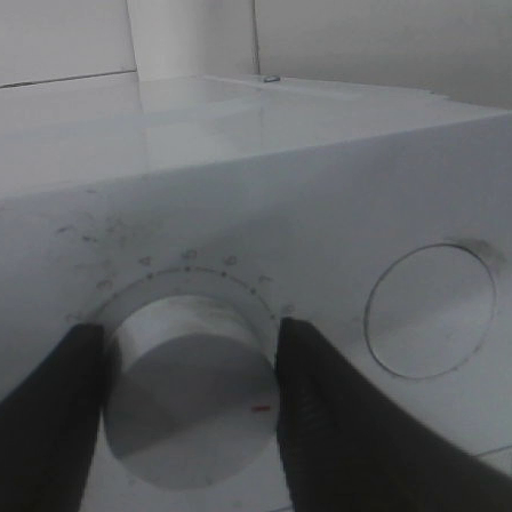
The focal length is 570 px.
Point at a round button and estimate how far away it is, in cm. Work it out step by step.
Location: (430, 311)
Opposite edges: (379, 362), (480, 261)
Span in pixels = sqrt((480 - 379)^2 + (362 - 261)^2) = 143 px
True span: about 3.4 cm
Distance = focal length * true span / span in pixels = 570 * 3.4 / 143 = 13.6 cm
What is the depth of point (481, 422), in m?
0.151
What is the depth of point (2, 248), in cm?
11.6
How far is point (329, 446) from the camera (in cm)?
8.5
